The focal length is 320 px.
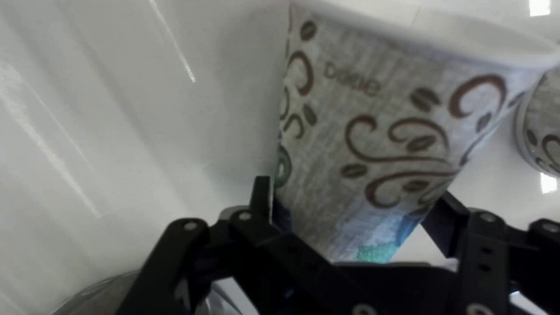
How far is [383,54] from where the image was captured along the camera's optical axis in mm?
86

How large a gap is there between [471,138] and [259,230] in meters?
0.072

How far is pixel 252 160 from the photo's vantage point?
18.2cm

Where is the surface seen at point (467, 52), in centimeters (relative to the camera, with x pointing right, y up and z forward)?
(4.5, 2.6, 7.9)

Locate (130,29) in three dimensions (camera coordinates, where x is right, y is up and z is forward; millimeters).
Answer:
(-71, 61, 151)

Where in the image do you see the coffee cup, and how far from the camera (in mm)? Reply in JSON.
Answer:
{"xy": [376, 126], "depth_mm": 96}

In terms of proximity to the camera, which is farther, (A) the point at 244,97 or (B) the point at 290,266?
(A) the point at 244,97

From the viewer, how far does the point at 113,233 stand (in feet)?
0.677

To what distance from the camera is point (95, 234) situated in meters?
0.207

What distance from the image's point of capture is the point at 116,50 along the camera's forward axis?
15.5 cm

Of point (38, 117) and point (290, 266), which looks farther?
point (38, 117)

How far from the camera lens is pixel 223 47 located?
15.4 centimetres

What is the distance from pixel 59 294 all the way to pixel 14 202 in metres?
0.080

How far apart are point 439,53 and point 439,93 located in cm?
1.1

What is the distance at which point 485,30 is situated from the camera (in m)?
0.143

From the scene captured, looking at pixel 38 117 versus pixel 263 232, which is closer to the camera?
pixel 263 232

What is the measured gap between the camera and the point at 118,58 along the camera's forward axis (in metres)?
0.157

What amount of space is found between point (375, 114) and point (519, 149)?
0.420ft
